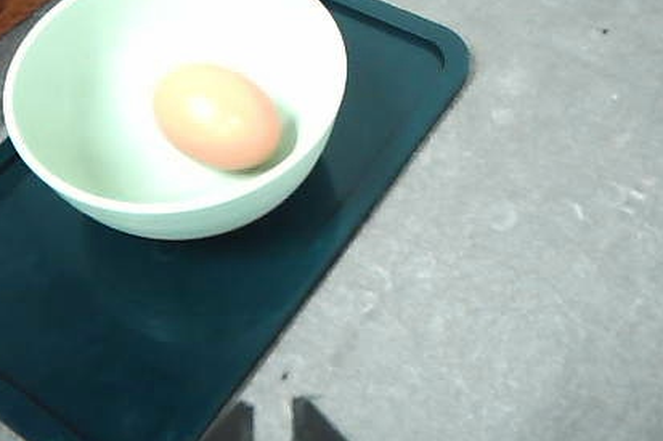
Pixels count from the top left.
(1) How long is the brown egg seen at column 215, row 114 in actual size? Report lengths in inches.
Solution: Roughly 2.3 in at its longest.
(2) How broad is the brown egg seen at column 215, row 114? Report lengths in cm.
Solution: About 3.9 cm.
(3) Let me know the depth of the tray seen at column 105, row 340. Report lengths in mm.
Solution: It's 291 mm away.
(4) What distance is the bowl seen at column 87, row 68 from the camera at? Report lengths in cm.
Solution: That's 32.0 cm.
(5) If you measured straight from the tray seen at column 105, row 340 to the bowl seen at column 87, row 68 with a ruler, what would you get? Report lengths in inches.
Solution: They're about 4.8 in apart.
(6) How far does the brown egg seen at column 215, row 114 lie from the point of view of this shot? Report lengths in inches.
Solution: 11.5 in or so.
